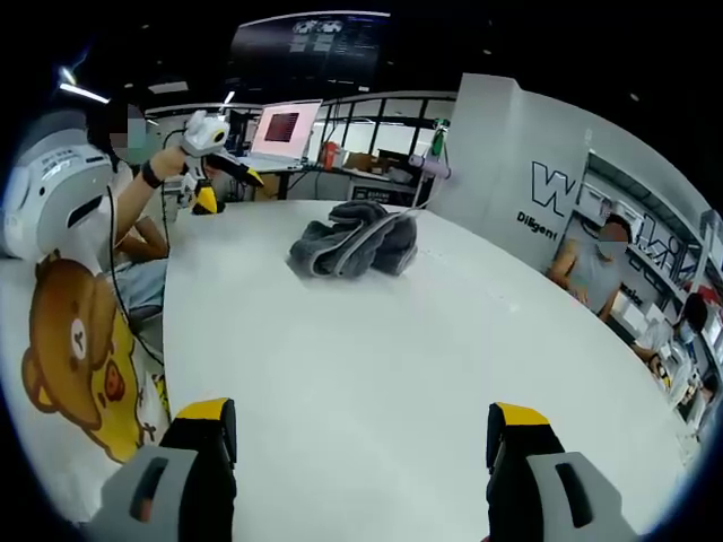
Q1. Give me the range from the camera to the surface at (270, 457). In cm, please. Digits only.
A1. 14.5

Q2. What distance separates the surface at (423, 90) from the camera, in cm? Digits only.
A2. 266.5

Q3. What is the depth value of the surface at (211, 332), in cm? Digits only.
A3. 23.6

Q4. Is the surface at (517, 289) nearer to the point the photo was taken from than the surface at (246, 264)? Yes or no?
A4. No

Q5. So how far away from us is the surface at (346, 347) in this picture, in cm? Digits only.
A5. 27.6

